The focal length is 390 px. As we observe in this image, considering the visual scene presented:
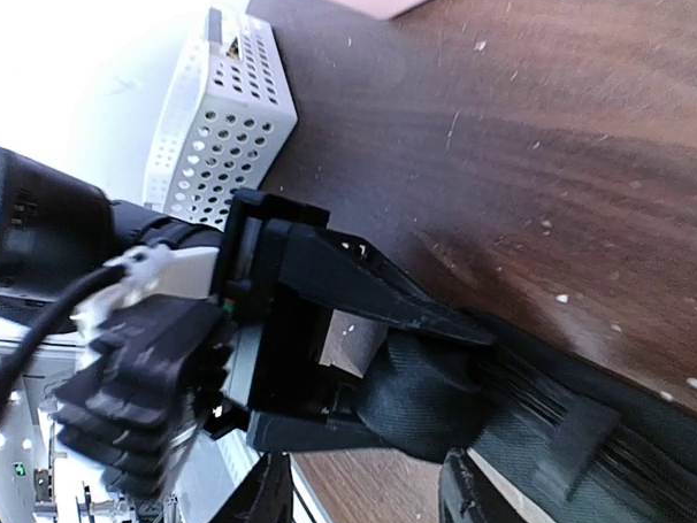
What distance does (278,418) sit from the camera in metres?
0.130

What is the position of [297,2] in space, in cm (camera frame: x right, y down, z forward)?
(-5.3, -26.0, 33.1)

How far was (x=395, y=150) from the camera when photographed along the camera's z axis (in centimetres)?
19.7

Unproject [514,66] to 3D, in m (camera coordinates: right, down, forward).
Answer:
(0.069, -0.081, 0.138)

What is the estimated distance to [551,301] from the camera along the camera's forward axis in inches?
4.84

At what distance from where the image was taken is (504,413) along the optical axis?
125mm

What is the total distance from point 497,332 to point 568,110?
0.087 meters

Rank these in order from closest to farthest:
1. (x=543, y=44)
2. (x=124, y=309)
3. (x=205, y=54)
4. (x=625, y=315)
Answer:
1. (x=124, y=309)
2. (x=625, y=315)
3. (x=543, y=44)
4. (x=205, y=54)

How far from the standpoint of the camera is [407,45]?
194 millimetres

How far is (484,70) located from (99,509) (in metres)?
3.836

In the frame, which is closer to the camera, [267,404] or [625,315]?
[625,315]

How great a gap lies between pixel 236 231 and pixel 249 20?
33.4 centimetres

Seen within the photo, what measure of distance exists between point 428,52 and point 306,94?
0.132 m

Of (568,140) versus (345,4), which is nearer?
(568,140)

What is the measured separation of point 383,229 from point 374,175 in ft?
0.106

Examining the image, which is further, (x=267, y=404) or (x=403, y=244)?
(x=403, y=244)

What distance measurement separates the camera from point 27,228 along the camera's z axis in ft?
0.339

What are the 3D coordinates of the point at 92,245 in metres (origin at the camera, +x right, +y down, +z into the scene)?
(-0.102, -0.006, 0.133)

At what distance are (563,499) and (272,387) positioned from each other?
115mm

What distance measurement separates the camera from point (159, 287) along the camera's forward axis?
105mm

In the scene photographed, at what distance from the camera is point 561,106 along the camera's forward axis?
121 mm

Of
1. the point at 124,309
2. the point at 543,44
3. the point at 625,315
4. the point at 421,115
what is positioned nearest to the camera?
the point at 124,309

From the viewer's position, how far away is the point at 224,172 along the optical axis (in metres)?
0.310
